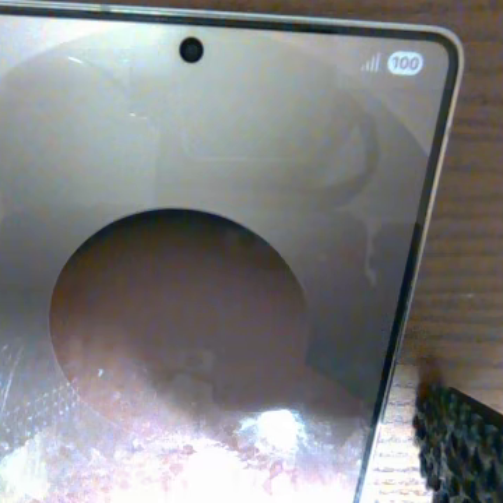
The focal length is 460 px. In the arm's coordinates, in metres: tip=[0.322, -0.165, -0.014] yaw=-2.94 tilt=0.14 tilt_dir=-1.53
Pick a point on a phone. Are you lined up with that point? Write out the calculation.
Phone: pixel (192, 151)
Going straight down, the gripper lands at: (201, 413)
Gap right in the image ≈ -0.002 m
Gap up in the image ≈ 0.055 m
Image right, in the arm's axes = (cos(yaw), sin(yaw)) = (cos(-2.94), sin(-2.94)) = (-0.980, -0.200)
Image up, in the arm's axes = (-sin(yaw), cos(yaw)) = (0.200, -0.980)
Move = gap right × image right + gap up × image up = -0.002 × (-0.980, -0.200) + 0.055 × (0.200, -0.980) = (0.013, -0.053) m
Target = tip + move = (0.322, -0.165) + (0.013, -0.053) = (0.335, -0.218) m
Length of the move = √(0.013² + (-0.053)²) = 0.055 m
Lined up (within 0.02 m)? 0.055 ≥ 0.02, so no
